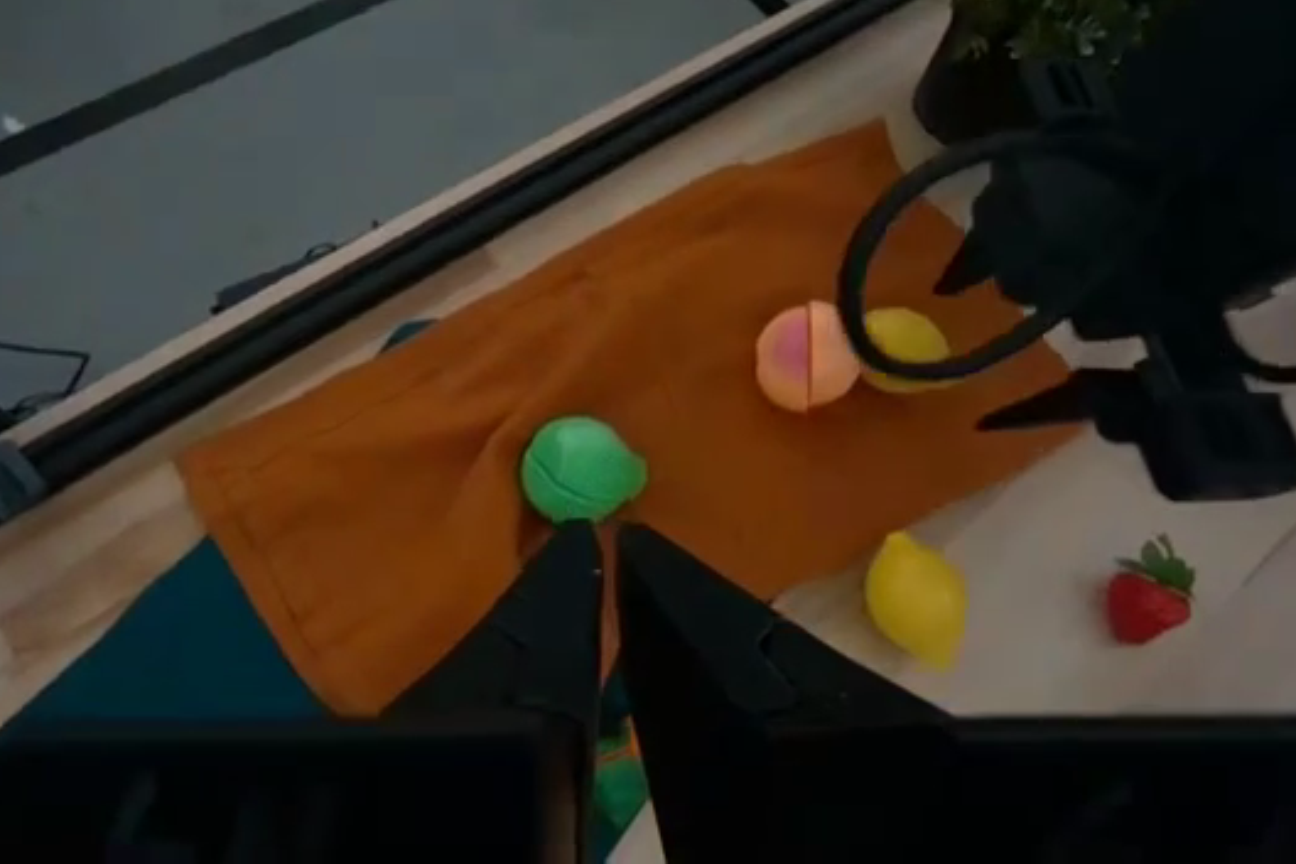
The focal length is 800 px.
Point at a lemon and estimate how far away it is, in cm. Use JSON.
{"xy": [916, 605], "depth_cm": 35.8}
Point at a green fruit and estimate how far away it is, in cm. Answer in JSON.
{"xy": [585, 472], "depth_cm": 35.3}
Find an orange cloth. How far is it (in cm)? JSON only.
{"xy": [354, 494], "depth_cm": 37.4}
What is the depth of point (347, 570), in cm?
36.3
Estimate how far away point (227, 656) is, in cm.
34.6
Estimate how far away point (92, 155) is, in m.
1.42
